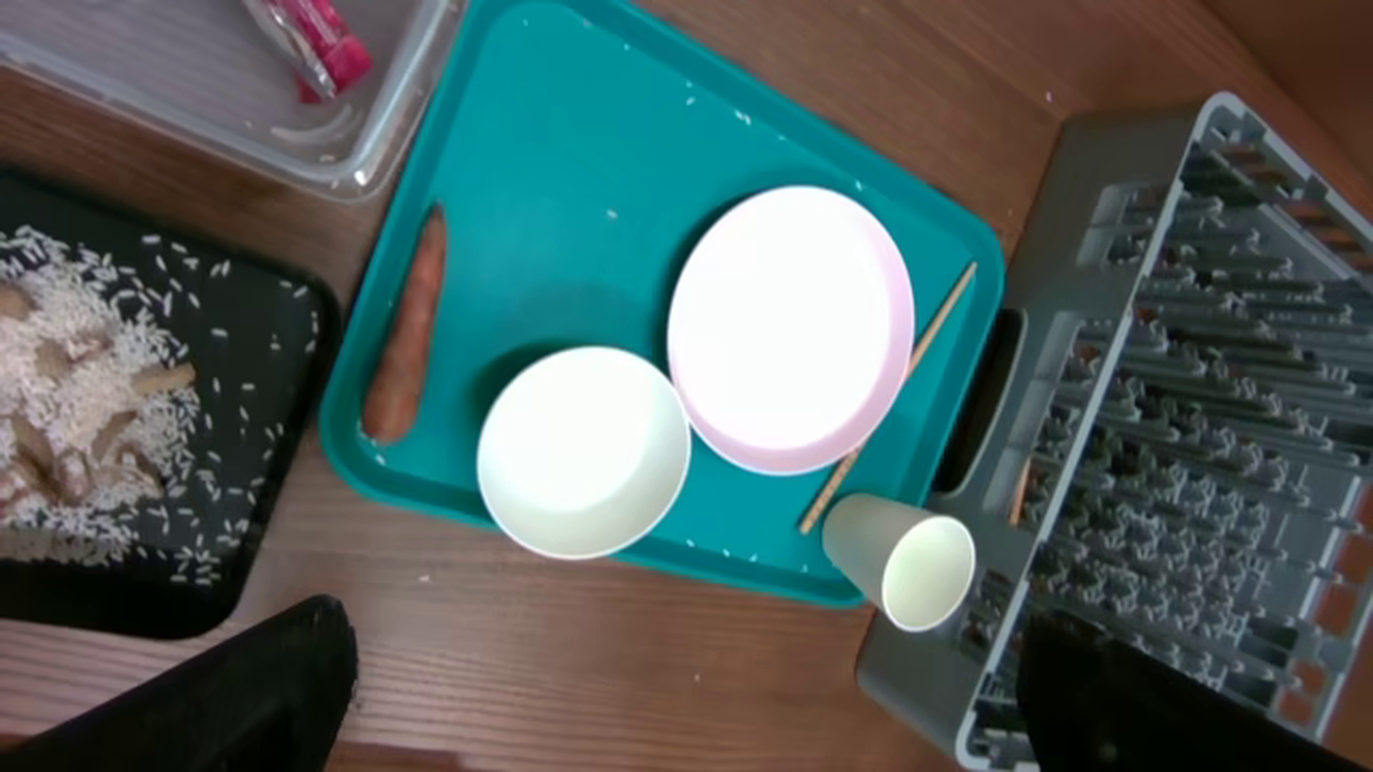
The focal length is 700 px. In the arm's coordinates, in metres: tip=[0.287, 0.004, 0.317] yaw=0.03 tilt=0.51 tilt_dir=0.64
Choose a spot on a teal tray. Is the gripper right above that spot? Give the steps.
Teal tray: pixel (603, 131)
Going straight down, the gripper lands at: (445, 356)
Error right in the picture: about 0.092 m
Error up in the picture: about 0.126 m
Picture right, in the arm's axes = (cos(yaw), sin(yaw)) = (cos(0.03), sin(0.03)) = (1.000, 0.030)
Picture up, in the arm's axes = (-sin(yaw), cos(yaw)) = (-0.030, 1.000)
Move = error right * picture right + error up * picture up = 0.092 * (1.000, 0.030) + 0.126 * (-0.030, 1.000) = (0.088, 0.129) m
Target = tip + move = (0.287, 0.004) + (0.088, 0.129) = (0.375, 0.133) m
Length of the move = sqrt(0.088^2 + 0.129^2) = 0.156 m
Lined up (within 0.02 m)? 0.156 >= 0.02, so no
